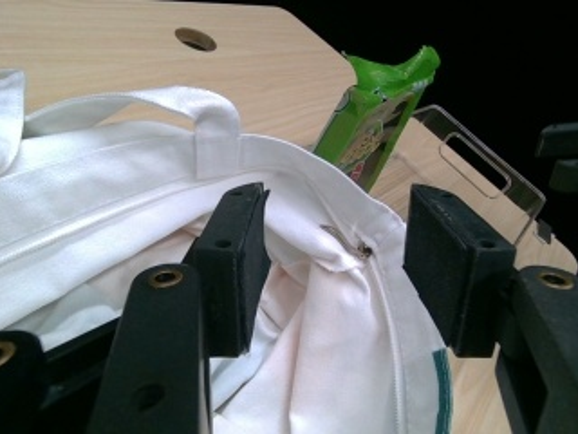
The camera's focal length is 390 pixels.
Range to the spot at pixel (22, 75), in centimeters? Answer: 23.5 centimeters
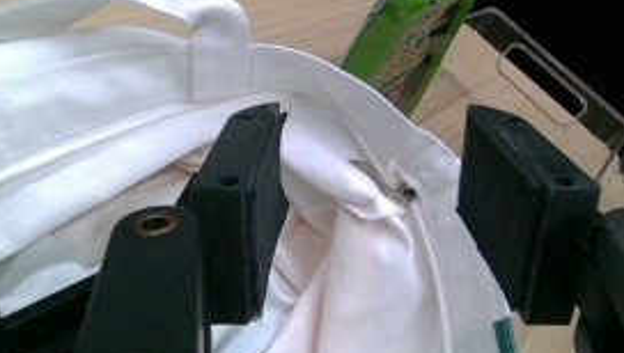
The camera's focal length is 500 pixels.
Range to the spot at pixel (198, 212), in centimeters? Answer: 8.0 centimeters
